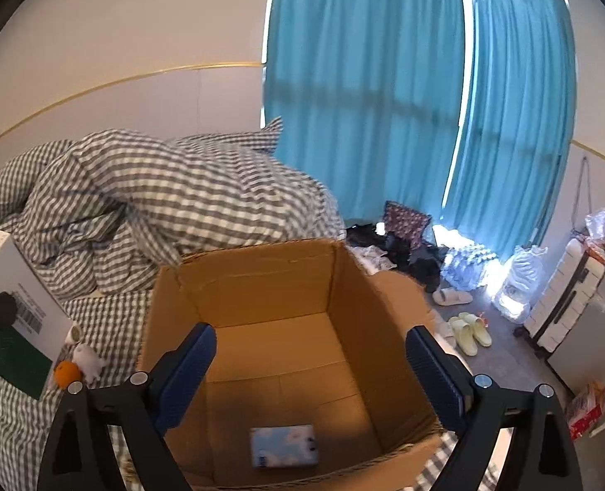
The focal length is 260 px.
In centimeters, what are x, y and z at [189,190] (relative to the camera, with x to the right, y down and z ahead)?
(-15.7, -7.7, 32.7)

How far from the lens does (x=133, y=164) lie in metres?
0.310

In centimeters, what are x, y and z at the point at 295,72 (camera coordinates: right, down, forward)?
(-4.7, -95.4, 118.6)

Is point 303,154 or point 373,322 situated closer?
point 373,322

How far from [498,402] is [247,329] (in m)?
0.386

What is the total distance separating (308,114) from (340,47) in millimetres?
483

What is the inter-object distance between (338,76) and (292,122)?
0.406m

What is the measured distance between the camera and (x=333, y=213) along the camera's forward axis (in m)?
0.505

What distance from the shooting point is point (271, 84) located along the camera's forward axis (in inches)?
46.78

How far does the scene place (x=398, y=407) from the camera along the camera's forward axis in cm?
20.7

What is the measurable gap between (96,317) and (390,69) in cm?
187.6

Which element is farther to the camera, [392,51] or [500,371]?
[392,51]

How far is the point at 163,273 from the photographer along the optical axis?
1.000 feet

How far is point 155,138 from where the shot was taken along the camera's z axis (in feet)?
1.159

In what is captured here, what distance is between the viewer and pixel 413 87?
1415 mm

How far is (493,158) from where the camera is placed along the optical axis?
1.516 meters

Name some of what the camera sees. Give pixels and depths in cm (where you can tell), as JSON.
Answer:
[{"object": "blue tissue pack", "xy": [284, 445], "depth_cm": 22.4}, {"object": "cardboard box", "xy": [253, 283], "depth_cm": 36.1}, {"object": "orange ball", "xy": [66, 372]}, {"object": "white toy", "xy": [88, 360]}]

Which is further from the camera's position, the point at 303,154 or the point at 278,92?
the point at 303,154
